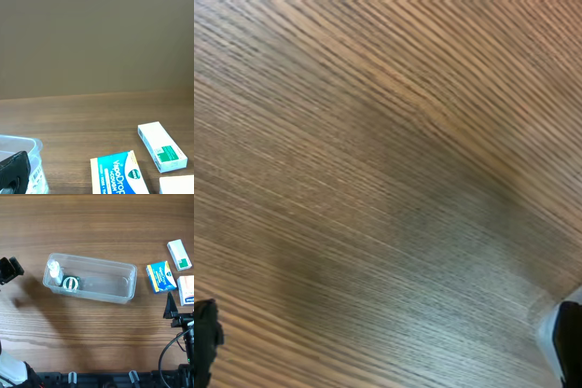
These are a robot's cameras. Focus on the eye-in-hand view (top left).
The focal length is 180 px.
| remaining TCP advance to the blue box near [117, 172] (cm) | 13.3 |
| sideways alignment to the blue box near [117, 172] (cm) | left by 0.2 |
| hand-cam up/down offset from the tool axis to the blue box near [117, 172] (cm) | down by 15.8 |
